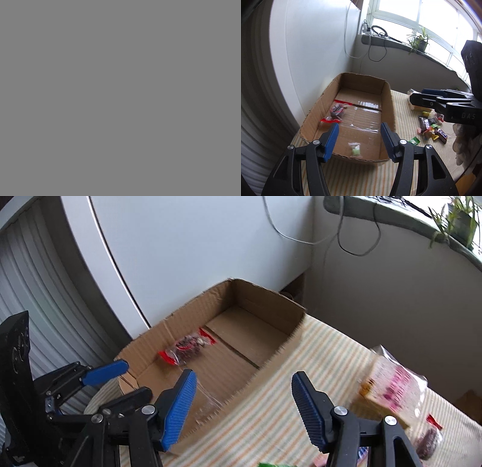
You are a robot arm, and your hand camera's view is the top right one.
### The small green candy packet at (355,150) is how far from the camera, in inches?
6.7 in

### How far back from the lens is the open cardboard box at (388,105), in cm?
24.1 cm

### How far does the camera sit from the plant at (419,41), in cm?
48.6 cm

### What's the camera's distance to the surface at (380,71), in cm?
71.3 cm

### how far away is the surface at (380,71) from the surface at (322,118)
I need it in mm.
621 mm

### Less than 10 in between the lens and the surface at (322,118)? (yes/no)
yes

